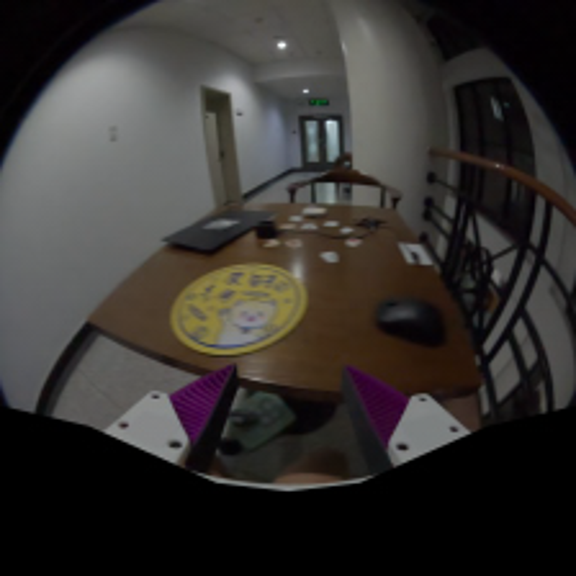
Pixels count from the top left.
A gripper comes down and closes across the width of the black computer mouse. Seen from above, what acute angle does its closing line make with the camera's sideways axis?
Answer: 64 degrees.
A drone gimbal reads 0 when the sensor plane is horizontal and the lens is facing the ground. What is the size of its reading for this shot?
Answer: 55 degrees.
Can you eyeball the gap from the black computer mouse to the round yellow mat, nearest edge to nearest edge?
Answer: 4.1 in.
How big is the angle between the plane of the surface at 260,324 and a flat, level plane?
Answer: 0 degrees.
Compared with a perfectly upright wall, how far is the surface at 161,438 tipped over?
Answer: 60 degrees.
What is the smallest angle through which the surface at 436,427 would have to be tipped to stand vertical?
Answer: 60 degrees.
